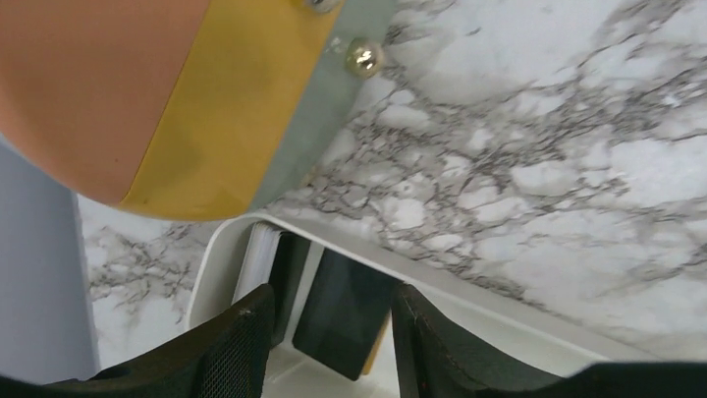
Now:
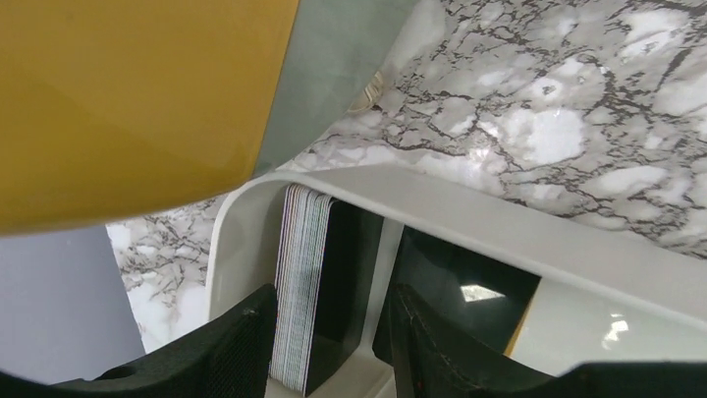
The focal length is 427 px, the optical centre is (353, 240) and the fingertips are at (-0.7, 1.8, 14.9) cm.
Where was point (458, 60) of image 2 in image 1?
[360, 165]
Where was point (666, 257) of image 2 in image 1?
[467, 285]
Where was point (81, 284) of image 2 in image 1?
[49, 294]
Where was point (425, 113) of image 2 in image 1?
[339, 192]
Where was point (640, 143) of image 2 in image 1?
[451, 222]
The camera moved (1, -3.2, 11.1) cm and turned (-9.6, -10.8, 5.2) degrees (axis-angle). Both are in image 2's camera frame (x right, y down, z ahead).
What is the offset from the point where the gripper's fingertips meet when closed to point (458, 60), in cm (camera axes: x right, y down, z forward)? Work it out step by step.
Match in image 1: (360, 165)
Lens distortion: small
Without the rotation = (360, 165) rotated by (9.6, 10.8, -5.2) degrees = (433, 82)
Shift in x = 433 - 458 = -25 px
Pixels from centre = 433 - 353 = 80 px
Depth = (focal length * move right - pixels from centre * move ahead) / shift = (427 * 1 - 80 * 11.1) / (-25) = (427 - 888) / (-25) = -461 / (-25) = 18.4 cm
Right of the camera = (x - centre x) * depth / focal length = (458 - 353) * 18.4 / 427 = 4.5 cm
Down from the camera = (y - centre y) * depth / focal length = (60 - 240) * 18.4 / 427 = -7.8 cm
Offset = (right, down, depth) - fingertips = (4.5, -7.8, 18.4) - (-0.7, 1.8, 14.9) = (5.2, -9.6, 3.5) cm
Between the fingers? no
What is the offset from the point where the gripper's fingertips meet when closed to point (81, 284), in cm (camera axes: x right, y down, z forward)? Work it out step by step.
Match in image 1: (49, 294)
Lens distortion: small
Without the rotation = (49, 294) rotated by (9.6, 10.8, -5.2) degrees = (162, 241)
Shift in x = 162 - 81 = 81 px
Pixels from centre = 162 - 353 = -191 px
Depth = (focal length * move right - pixels from centre * move ahead) / shift = (427 * 1 - (-191) * 11.1) / 81 = (427 - (-2120.1)) / 81 = 2547.1 / 81 = 31.4 cm
Right of the camera: about -20.2 cm
Down from the camera: about 3.3 cm
Offset = (right, down, depth) - fingertips = (-20.2, 3.3, 31.4) - (-0.7, 1.8, 14.9) = (-19.5, 1.5, 16.5) cm
Between the fingers? no
